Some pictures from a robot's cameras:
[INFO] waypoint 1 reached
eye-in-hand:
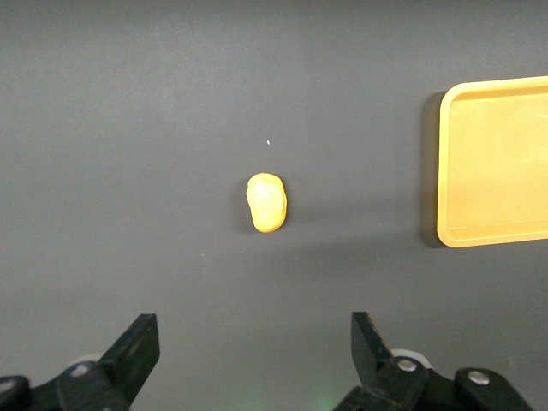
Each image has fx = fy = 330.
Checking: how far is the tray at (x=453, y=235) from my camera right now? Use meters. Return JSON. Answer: {"value_m": 0.580}
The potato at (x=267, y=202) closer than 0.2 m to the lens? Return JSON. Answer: {"value": false}
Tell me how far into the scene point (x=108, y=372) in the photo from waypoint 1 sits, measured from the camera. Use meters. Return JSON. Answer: {"value_m": 0.112}
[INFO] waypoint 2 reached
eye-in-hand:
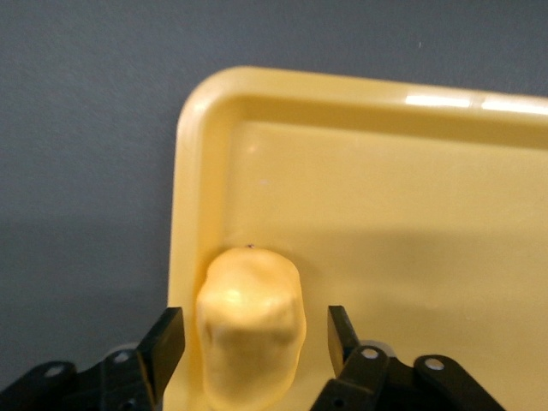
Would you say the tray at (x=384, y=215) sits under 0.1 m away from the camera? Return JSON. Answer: {"value": false}
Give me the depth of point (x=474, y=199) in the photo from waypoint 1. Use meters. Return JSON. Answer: {"value_m": 0.576}
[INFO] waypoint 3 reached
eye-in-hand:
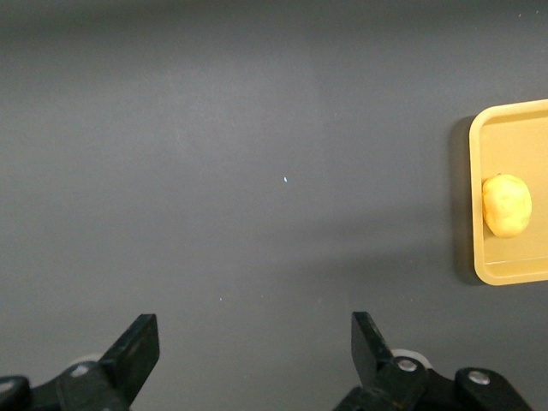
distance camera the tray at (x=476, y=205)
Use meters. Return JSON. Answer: {"value_m": 0.483}
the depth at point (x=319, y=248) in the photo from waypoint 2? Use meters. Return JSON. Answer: {"value_m": 0.215}
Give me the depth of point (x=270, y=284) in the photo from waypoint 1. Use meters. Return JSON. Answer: {"value_m": 0.590}
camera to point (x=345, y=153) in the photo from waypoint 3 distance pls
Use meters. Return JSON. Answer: {"value_m": 0.502}
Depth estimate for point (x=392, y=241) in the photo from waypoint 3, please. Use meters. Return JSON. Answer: {"value_m": 0.520}
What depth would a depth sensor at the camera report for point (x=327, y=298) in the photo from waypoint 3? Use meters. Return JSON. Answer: {"value_m": 0.536}
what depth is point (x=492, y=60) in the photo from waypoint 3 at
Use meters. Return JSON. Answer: {"value_m": 0.478}
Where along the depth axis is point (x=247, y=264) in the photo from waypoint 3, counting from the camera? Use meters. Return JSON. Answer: {"value_m": 0.530}
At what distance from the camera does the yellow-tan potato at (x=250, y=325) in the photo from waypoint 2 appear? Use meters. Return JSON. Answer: {"value_m": 0.167}
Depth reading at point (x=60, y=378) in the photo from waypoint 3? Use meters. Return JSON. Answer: {"value_m": 0.103}
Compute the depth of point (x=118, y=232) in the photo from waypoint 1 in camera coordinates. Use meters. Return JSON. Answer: {"value_m": 0.552}
